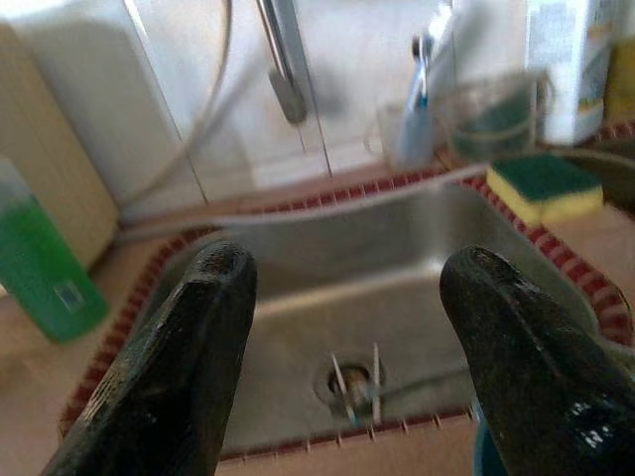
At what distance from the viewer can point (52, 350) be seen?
372mm

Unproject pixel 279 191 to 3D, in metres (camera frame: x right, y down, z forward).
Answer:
(-0.059, -0.060, 0.571)

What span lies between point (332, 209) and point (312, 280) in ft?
0.396

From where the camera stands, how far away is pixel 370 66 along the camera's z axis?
518 millimetres

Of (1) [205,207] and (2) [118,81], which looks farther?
(1) [205,207]

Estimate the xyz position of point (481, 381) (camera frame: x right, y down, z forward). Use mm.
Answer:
(33, 30, 82)

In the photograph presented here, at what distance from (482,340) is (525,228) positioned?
1.095ft

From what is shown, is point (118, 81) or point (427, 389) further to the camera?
point (118, 81)

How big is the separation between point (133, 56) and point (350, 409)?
1.619ft

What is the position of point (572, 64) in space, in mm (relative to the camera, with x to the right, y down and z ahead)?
(281, -188, 441)

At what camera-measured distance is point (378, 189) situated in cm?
51.2

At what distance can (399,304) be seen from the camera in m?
0.544

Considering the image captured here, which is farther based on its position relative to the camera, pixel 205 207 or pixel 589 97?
pixel 205 207

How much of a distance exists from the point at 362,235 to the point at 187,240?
0.231 metres

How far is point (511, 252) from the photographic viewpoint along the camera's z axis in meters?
0.403

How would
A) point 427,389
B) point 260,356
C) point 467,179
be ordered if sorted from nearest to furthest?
point 427,389, point 467,179, point 260,356

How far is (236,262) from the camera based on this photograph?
3.60 inches

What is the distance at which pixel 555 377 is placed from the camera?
0.198 ft

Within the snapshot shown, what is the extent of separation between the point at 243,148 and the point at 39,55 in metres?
0.265

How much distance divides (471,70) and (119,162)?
0.495 meters

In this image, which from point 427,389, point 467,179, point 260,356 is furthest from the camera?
point 260,356

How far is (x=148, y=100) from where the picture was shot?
519mm

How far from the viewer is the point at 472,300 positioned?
88mm
